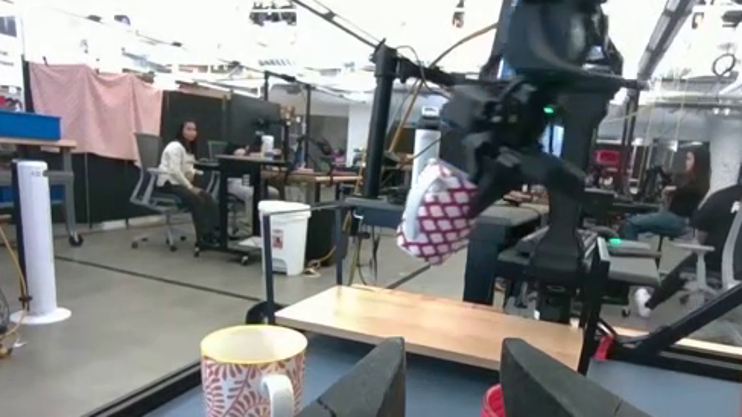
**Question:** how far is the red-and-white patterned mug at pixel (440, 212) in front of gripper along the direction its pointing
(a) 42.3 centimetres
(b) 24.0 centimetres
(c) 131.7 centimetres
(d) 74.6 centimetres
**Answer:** a

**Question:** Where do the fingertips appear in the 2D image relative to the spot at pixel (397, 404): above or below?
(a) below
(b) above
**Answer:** b

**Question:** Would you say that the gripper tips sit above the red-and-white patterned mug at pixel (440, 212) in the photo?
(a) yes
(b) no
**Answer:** b

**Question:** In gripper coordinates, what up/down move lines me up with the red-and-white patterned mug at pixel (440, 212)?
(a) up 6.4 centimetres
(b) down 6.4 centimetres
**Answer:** b

